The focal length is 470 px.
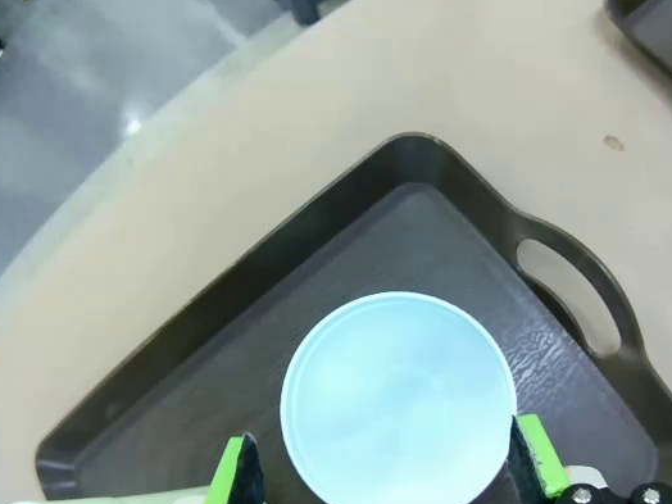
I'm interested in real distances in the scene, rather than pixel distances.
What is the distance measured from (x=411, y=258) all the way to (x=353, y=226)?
4.3 centimetres

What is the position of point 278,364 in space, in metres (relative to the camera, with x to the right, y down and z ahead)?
(-0.036, 0.070, 0.284)

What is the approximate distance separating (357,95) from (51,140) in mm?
1838

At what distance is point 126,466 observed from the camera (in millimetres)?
292

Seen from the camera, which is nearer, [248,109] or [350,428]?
[350,428]

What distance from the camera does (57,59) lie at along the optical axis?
1832 mm

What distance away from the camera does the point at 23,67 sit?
190.8 centimetres

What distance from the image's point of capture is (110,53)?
5.641 feet

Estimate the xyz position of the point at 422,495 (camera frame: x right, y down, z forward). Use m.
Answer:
(0.039, 0.112, 0.192)

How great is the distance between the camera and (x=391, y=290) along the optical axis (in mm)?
280

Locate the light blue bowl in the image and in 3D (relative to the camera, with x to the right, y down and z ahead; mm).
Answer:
(396, 405), at (29, 75, 218)

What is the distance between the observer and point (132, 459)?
292mm

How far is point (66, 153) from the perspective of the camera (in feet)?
5.311

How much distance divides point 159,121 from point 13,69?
1267 mm

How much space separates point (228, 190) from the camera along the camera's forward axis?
1.103ft

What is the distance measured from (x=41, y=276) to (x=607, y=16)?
538 millimetres

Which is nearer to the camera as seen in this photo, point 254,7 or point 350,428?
point 350,428

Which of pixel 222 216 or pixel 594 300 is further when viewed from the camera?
pixel 222 216
